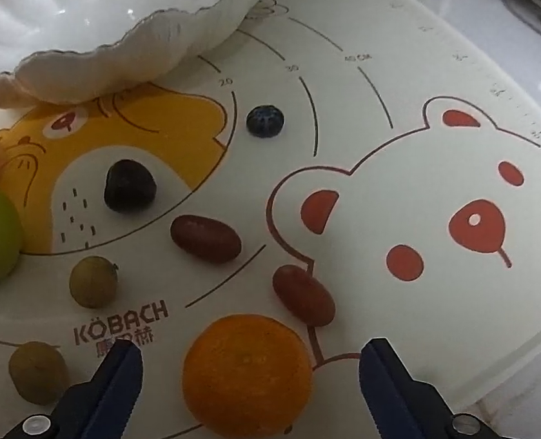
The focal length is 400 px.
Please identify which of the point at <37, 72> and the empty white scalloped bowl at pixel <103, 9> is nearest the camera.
point at <37, 72>

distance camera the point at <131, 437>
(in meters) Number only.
0.133

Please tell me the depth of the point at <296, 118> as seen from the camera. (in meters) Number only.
0.237

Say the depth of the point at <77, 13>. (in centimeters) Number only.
30.8

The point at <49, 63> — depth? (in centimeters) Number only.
16.4

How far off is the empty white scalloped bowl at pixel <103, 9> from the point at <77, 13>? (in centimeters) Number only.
2.7

